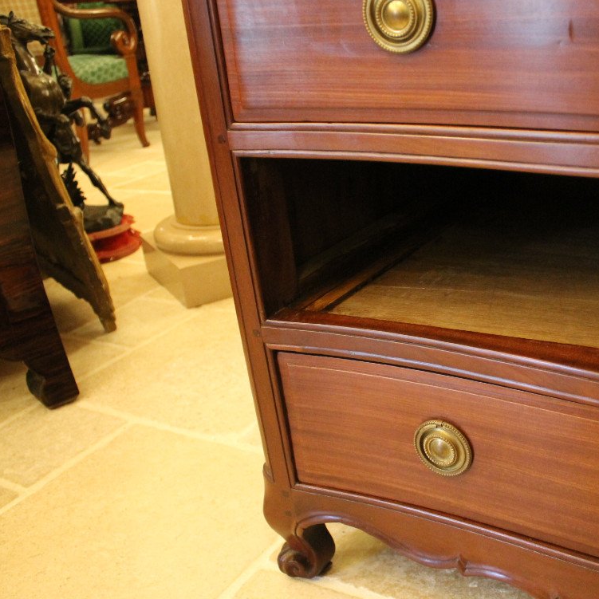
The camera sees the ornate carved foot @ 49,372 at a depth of 1.85 meters.
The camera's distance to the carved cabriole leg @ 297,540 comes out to 1.45 meters.
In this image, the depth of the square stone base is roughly 2.23 meters.
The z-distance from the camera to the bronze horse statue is 2.37 meters.
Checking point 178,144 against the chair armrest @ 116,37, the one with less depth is point 178,144.
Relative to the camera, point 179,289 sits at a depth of 2.28 meters.
